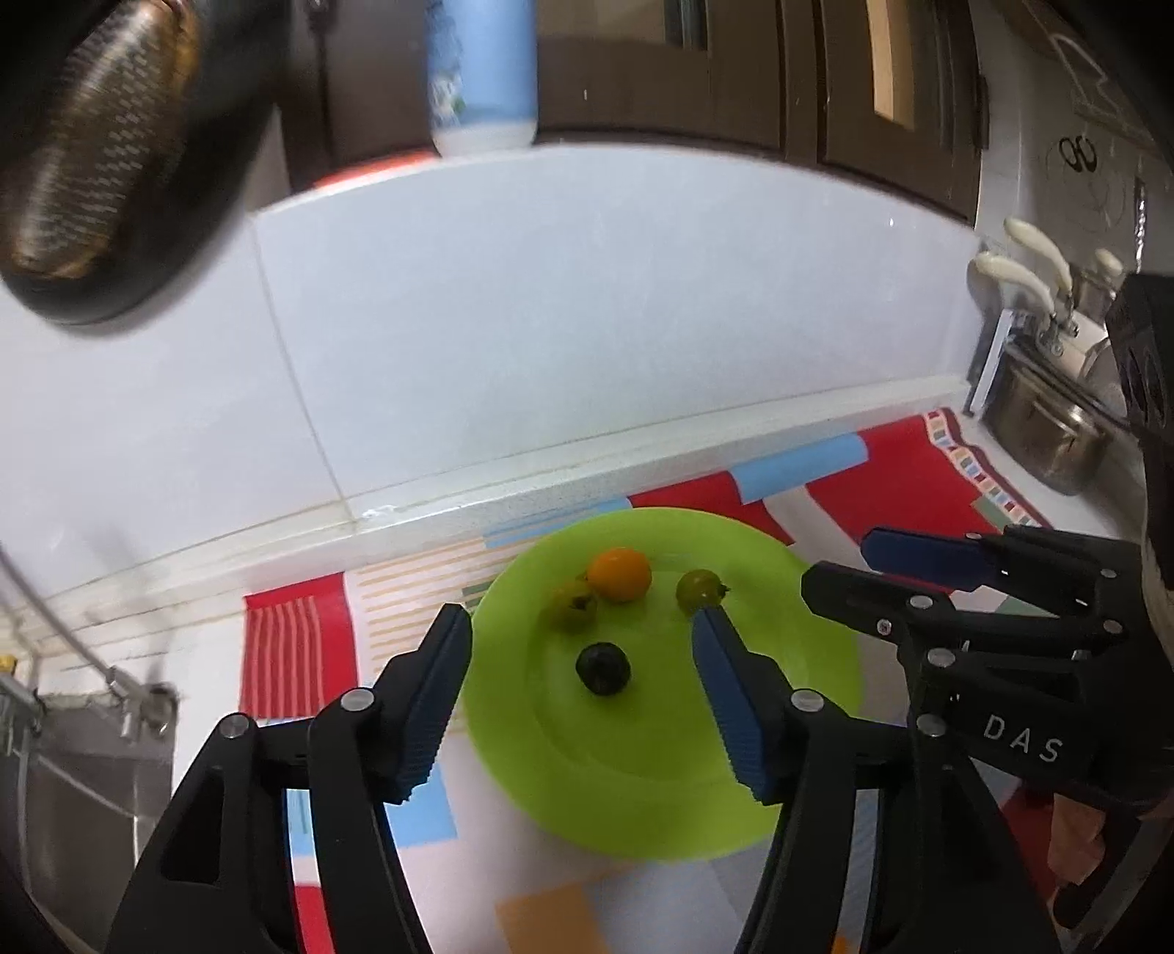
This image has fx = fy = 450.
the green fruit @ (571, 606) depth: 24.3 cm
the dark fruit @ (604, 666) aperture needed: 2.6 cm
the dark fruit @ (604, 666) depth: 21.4 cm
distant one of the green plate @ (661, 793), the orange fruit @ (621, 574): The orange fruit
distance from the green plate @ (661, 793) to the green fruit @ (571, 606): 11.2 cm
